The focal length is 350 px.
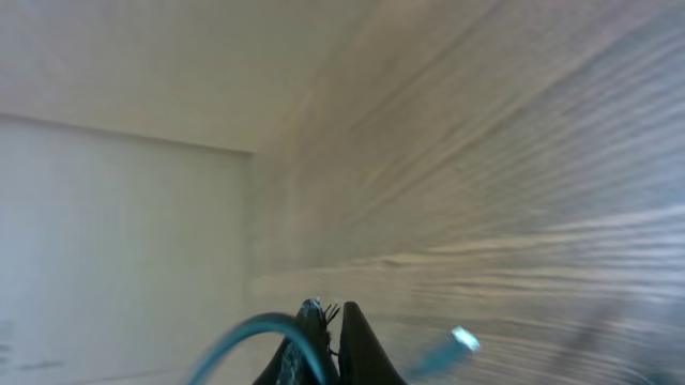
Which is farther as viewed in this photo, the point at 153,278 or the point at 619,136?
the point at 153,278

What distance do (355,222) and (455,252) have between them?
0.641 feet

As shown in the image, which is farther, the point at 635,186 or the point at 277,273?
the point at 277,273

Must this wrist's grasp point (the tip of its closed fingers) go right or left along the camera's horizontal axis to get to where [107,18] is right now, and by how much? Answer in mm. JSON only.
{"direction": "left", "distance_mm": 349}

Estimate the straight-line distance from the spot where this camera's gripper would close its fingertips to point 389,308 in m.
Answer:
0.37

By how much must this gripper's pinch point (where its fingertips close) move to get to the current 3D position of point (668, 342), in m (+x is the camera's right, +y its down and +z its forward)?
(0.194, 0.055, 0.109)

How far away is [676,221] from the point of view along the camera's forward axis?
8.02 inches

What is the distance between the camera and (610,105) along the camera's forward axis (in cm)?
23.8

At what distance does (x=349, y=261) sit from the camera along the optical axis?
0.53m

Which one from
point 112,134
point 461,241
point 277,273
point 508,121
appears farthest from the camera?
point 112,134

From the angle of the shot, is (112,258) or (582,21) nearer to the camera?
(582,21)

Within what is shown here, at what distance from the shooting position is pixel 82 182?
3.054ft

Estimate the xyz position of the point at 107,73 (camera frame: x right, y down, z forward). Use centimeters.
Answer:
(-44.1, -22.4, 65.4)

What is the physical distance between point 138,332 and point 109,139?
1.776 ft

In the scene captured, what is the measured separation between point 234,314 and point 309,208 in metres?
0.53

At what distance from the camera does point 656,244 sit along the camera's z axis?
0.693 feet

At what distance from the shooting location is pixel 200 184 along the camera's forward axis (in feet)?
3.54

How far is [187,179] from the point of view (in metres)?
1.06

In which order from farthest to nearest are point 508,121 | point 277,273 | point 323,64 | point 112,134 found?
point 112,134, point 277,273, point 323,64, point 508,121

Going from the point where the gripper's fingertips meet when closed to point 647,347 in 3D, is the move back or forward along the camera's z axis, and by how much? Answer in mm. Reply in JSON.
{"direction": "forward", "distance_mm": 117}

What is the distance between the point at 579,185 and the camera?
25.1cm

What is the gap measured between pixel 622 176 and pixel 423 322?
23.9 centimetres

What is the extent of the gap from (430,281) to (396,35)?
0.32 metres

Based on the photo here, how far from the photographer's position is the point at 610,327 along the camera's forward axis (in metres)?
0.23

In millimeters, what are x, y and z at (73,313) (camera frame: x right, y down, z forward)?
(-648, 300, 837)

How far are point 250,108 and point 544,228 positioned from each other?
686 mm

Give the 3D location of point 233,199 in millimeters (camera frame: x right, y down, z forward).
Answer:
(-339, 28, 1113)
